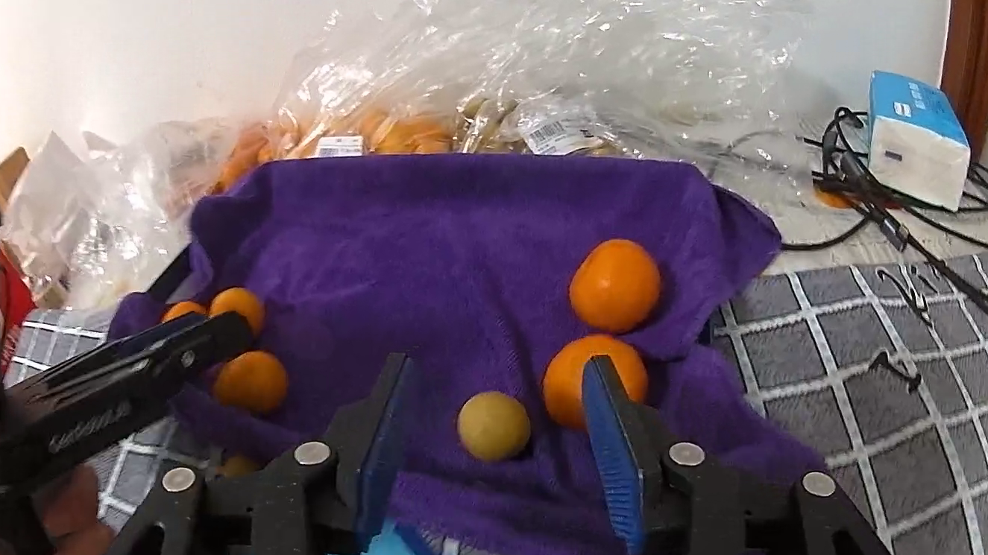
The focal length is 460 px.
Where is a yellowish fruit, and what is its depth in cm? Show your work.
Pixel: (491, 423)
Edges: (458, 435), (528, 417)
Size in pixels = √((528 − 458)² + (435 − 417)²) = 72 px
Actual size ≈ 2.7 cm
Distance = focal length × actual size / size in pixels = 460 × 2.7 / 72 = 17.2 cm
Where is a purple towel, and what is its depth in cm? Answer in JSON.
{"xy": [446, 261], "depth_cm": 26.7}
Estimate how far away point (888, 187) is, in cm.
25.7
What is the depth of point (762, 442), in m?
0.125
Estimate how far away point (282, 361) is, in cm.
22.3
